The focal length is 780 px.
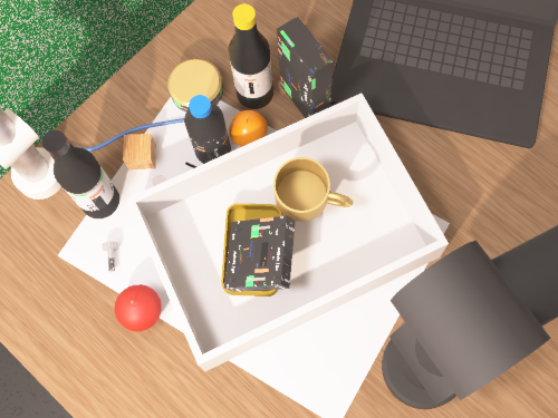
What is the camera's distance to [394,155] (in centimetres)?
112.2

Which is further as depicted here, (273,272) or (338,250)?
(338,250)

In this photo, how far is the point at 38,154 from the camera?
44.65 inches

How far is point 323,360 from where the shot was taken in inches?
43.63

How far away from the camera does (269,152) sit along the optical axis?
1.172 metres

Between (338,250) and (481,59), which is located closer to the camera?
(338,250)

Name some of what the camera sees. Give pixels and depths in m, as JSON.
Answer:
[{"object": "bottle", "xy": [207, 129], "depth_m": 1.094}, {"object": "mug", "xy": [305, 190], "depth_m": 1.154}, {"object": "box", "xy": [260, 254], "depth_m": 1.083}]

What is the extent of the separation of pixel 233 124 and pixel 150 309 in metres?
0.304

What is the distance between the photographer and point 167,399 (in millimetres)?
1101

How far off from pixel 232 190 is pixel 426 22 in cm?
42.4

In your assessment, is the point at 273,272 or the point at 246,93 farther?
the point at 246,93

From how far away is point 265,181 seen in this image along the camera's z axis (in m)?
1.194

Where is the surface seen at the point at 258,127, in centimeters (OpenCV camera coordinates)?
(-3.1, -12.3, 117.0)

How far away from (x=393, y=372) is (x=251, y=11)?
52.5 centimetres

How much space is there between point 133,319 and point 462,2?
727mm

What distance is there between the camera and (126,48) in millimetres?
1638

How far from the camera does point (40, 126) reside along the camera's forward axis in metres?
1.586

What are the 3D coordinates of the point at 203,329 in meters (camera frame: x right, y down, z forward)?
(-0.108, 0.173, 1.125)
